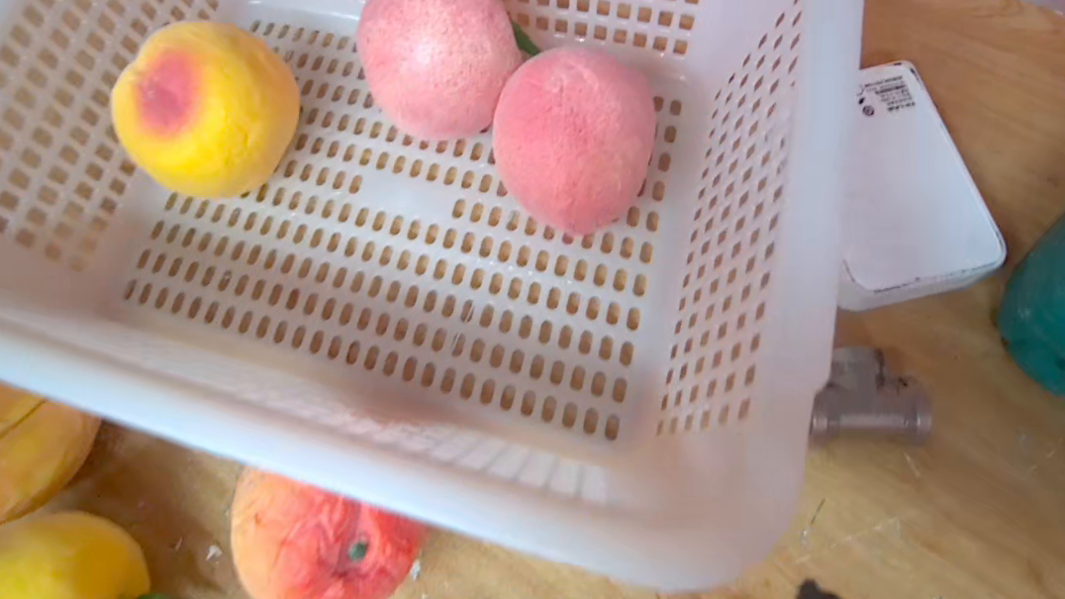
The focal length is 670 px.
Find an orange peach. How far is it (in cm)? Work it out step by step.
Pixel: (319, 550)
Edge pixels: (231, 530), (400, 584)
Span in pixels = √((400 − 231)² + (584 − 530)²) = 177 px
True span ≈ 6.3 cm
Distance from the camera = focal length × true span ÷ span in pixels = 670 × 6.3 ÷ 177 = 23.8 cm
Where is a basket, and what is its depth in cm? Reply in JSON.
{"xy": [543, 389], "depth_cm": 30.1}
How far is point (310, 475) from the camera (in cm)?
20.1
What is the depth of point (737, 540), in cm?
18.3
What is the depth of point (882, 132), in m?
0.313
